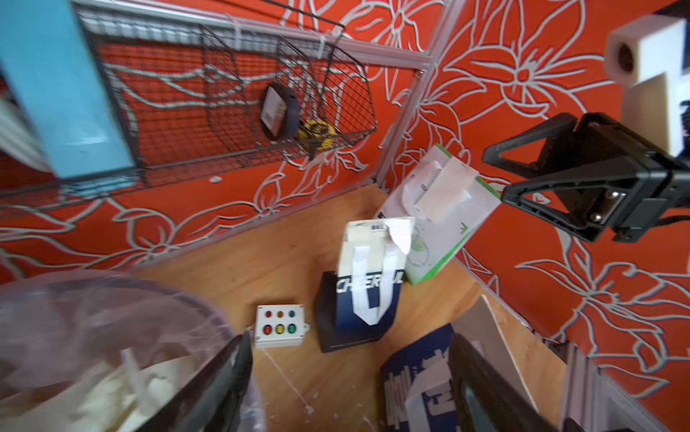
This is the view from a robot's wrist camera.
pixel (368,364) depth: 46.1 cm
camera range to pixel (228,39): 32.0 cm
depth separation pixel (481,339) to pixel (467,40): 34.2 cm
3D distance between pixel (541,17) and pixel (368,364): 77.7 cm
